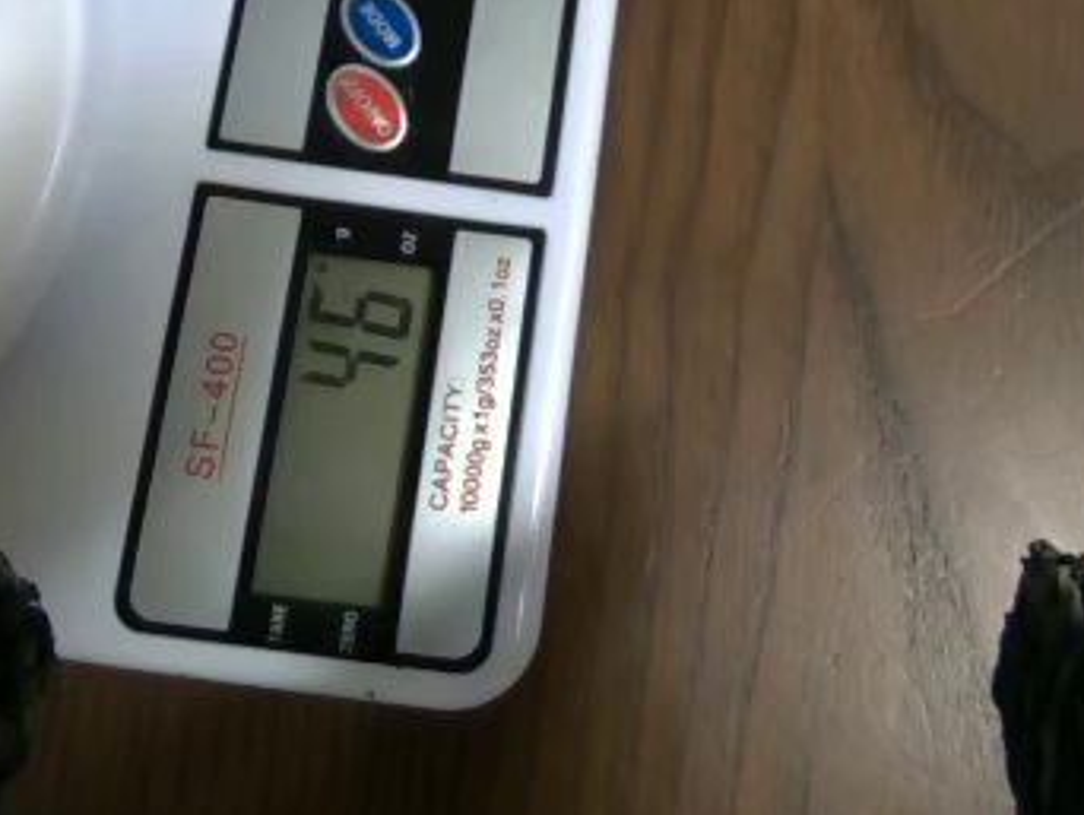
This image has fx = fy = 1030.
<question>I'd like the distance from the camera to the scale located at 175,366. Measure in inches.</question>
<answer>Close to 6.2 inches.</answer>
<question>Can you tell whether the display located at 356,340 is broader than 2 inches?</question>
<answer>nope</answer>
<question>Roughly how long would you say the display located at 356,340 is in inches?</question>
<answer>Approximately 2.0 inches.</answer>
